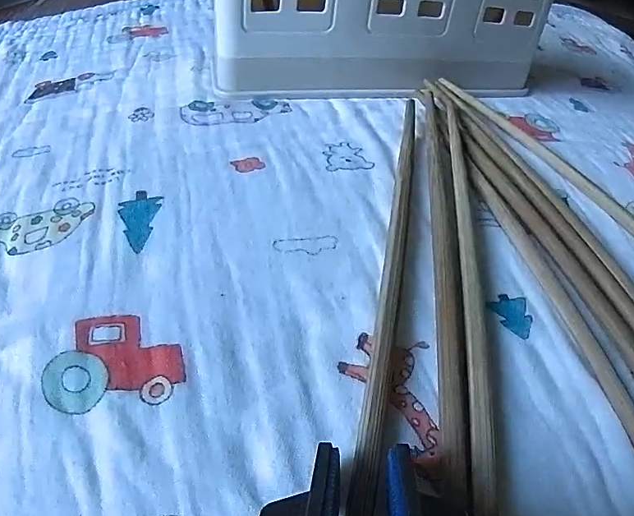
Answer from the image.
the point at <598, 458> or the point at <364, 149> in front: point at <598, 458>
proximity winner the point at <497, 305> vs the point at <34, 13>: point at <497, 305>
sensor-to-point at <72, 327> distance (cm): 14.8
